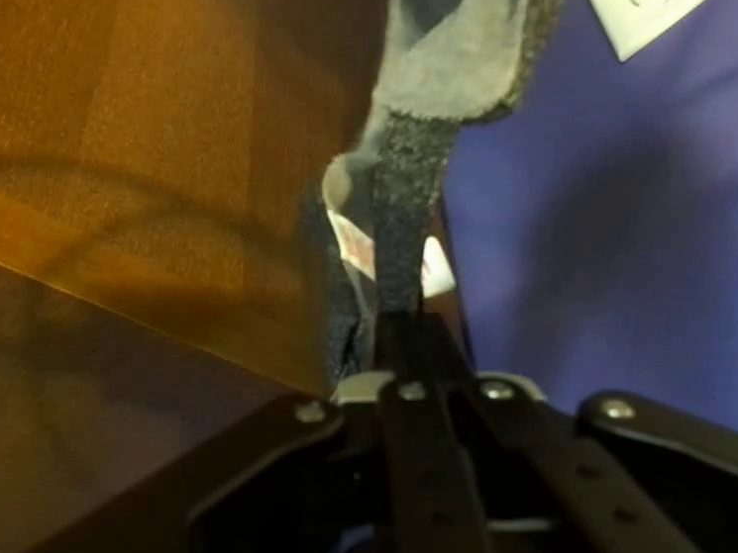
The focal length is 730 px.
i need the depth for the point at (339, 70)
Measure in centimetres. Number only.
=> 55.1
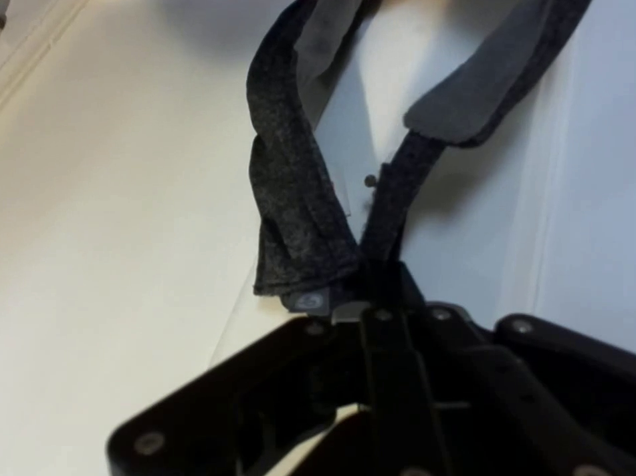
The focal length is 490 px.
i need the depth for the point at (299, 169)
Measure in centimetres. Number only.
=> 18.7
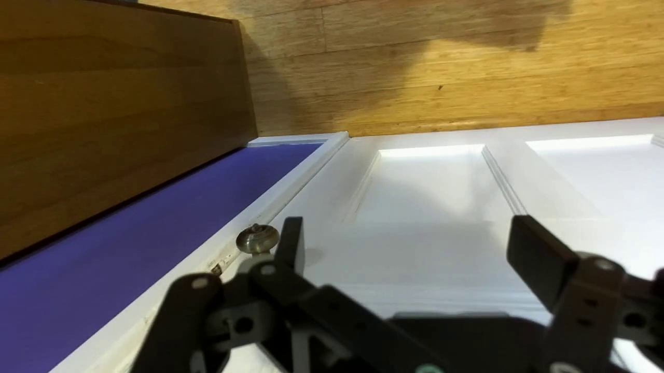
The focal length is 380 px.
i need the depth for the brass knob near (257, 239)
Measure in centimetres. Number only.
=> 46.7
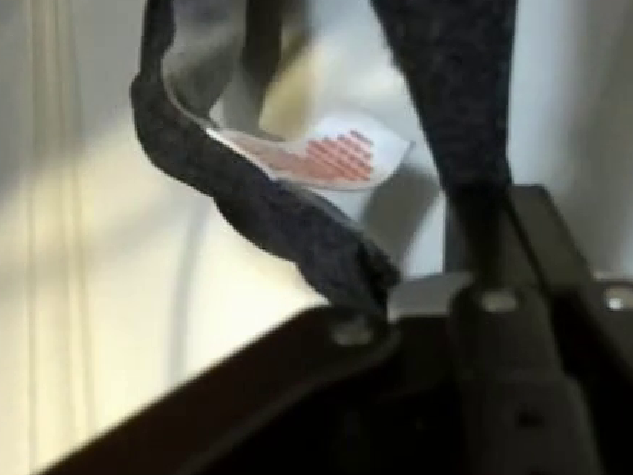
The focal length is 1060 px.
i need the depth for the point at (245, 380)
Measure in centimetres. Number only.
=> 11.3
